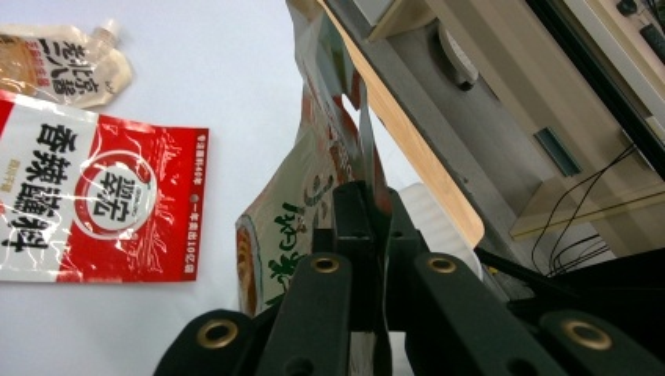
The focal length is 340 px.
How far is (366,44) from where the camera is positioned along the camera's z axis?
1.619 m

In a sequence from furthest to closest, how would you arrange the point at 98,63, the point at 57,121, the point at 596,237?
the point at 596,237, the point at 98,63, the point at 57,121

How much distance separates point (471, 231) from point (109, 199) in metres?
0.492

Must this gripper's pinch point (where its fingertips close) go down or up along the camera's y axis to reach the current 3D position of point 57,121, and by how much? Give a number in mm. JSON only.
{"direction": "up", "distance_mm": 64}

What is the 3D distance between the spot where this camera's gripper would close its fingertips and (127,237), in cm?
25.8

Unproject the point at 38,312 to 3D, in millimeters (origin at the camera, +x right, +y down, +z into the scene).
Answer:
(-215, 92, 248)

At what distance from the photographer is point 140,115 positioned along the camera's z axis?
0.342m

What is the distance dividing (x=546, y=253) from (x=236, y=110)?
1.645m

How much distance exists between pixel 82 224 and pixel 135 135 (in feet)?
0.318

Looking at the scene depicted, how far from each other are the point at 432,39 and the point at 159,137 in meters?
1.926

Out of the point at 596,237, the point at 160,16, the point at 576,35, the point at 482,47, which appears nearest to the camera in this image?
the point at 160,16

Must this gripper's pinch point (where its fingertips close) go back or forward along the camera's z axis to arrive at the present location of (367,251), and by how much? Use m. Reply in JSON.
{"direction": "back", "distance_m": 0.034}

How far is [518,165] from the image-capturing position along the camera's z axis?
1.845 m

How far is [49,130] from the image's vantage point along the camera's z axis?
287 millimetres

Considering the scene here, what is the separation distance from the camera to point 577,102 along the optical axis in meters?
1.188

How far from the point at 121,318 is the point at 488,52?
144.6 cm

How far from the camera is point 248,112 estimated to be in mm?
408

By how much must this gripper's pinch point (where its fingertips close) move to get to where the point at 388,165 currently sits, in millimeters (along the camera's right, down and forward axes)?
(71, -38, 373)

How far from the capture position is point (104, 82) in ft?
1.083

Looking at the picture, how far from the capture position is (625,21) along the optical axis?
1098 mm

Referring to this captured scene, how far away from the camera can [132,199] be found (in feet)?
1.002

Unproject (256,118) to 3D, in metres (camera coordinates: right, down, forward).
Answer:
(-0.090, -0.083, 0.409)

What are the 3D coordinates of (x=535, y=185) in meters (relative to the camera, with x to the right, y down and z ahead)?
(1.109, -0.011, 1.845)

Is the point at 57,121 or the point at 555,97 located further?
the point at 555,97

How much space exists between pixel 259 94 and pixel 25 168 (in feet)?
0.792

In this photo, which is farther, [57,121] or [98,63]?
[98,63]
